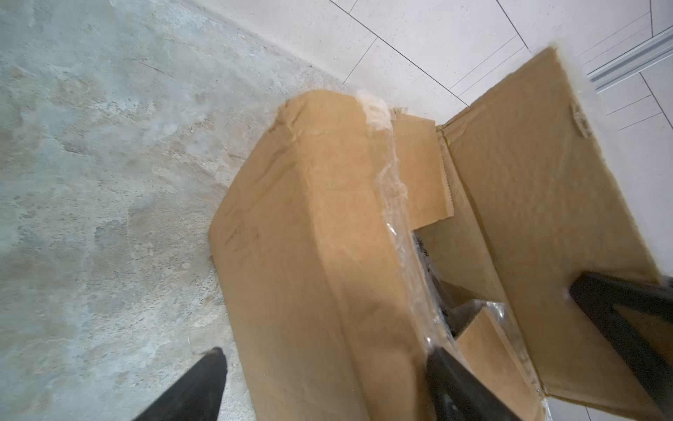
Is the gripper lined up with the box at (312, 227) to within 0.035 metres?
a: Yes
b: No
b: No
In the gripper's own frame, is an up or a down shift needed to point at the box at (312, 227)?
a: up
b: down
a: up
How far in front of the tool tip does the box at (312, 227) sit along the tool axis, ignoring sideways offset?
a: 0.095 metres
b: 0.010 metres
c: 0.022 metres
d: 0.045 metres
b: 0.010 metres
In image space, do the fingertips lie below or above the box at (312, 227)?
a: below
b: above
a: below
